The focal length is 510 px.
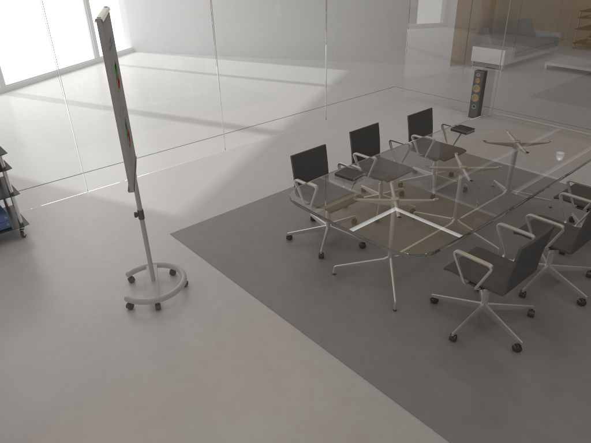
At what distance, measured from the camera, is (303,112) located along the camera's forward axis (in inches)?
298

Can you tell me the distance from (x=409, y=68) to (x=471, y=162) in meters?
4.73

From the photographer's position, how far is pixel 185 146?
6449 mm

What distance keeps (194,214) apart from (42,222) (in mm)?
1519

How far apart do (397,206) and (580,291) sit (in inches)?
60.2

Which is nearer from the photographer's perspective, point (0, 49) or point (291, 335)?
point (291, 335)

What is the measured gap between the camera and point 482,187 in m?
3.99

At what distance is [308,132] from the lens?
7.46m

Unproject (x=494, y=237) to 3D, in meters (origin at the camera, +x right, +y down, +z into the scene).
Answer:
(1.84, 0.15, 4.72)

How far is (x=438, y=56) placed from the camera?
818 cm

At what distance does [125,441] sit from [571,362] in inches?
110

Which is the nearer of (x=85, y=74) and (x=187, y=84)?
(x=85, y=74)

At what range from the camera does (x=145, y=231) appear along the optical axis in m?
3.84

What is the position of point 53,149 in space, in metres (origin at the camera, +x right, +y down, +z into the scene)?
(-2.56, -0.76, 5.40)

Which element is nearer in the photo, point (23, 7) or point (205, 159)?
point (23, 7)

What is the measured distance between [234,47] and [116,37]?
1.51m

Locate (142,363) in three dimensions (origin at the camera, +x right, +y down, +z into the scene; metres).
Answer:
(-1.02, 0.94, 3.41)

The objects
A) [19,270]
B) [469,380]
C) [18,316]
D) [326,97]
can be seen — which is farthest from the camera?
[326,97]

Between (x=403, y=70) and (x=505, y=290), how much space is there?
6.31 metres

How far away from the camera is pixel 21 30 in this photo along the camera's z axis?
15.9ft

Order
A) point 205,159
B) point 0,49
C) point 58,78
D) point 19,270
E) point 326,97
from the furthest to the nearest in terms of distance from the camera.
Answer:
point 326,97 → point 205,159 → point 58,78 → point 0,49 → point 19,270

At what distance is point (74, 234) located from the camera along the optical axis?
16.3 ft

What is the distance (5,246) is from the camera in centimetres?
479
